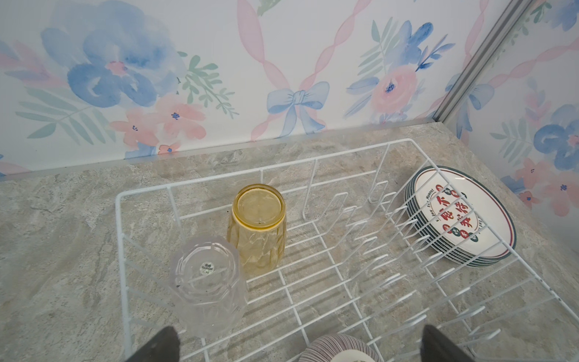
Between point [63, 211] and point [355, 165], the more distant from the lens is point [355, 165].
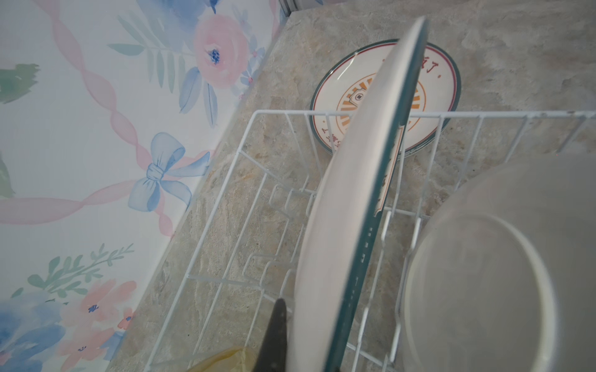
Between point [341, 47] and point [227, 344], the more distant from the lens is point [341, 47].
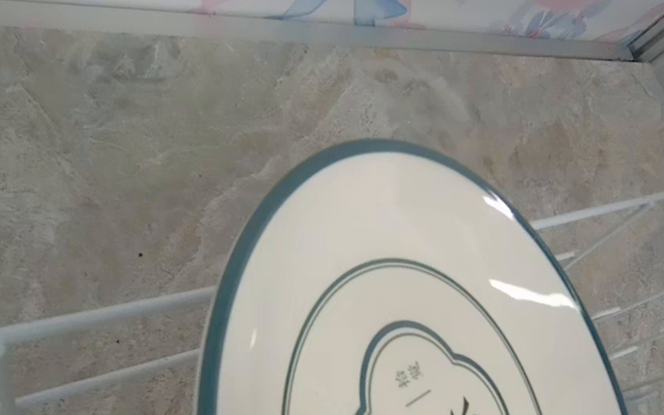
Between point [434, 299] and point [296, 352], the more distant from the lens is point [434, 299].
